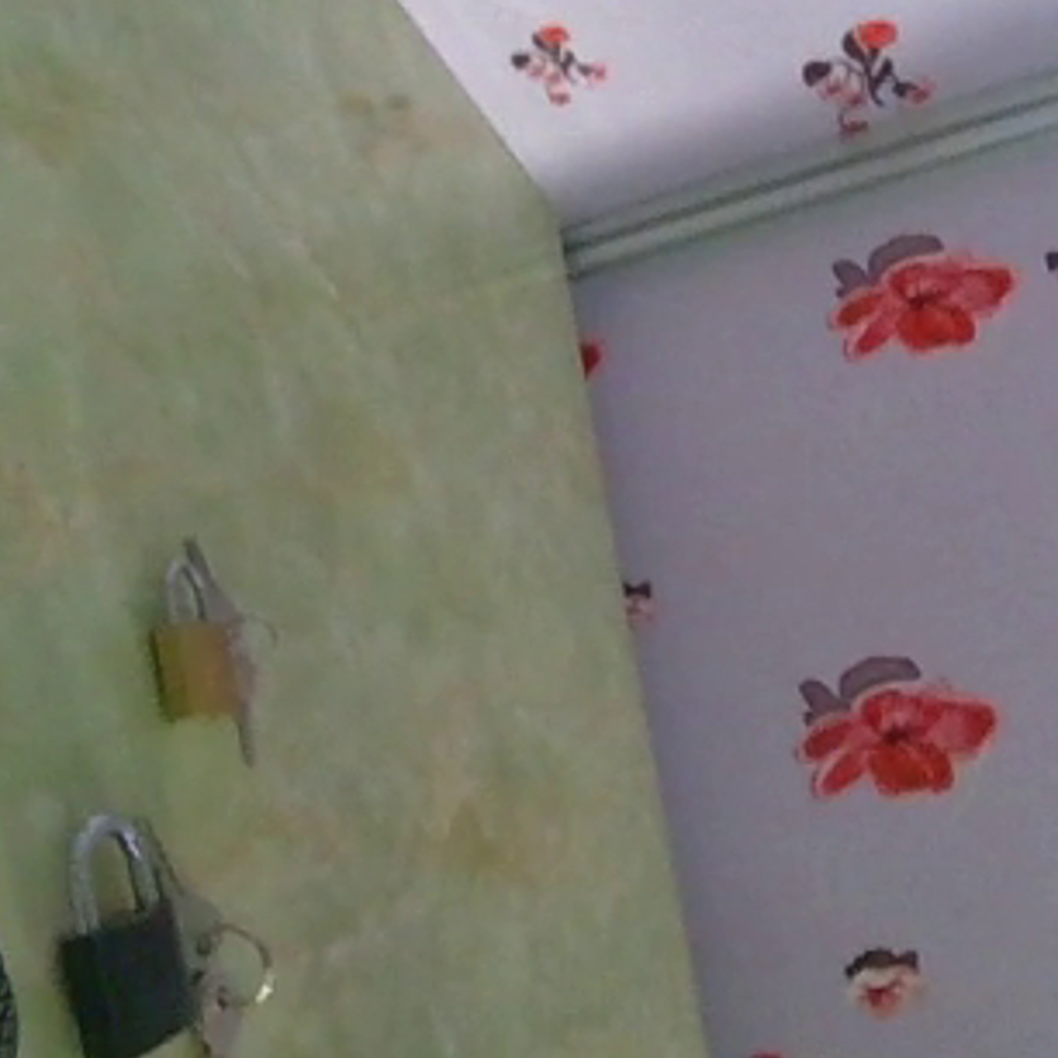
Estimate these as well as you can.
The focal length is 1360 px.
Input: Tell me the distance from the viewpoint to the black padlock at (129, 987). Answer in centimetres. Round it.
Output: 28 centimetres
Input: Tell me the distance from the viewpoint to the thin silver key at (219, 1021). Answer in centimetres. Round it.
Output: 33 centimetres
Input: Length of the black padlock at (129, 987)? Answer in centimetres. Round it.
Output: 5 centimetres
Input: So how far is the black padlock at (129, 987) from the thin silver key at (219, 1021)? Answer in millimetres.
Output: 51 millimetres
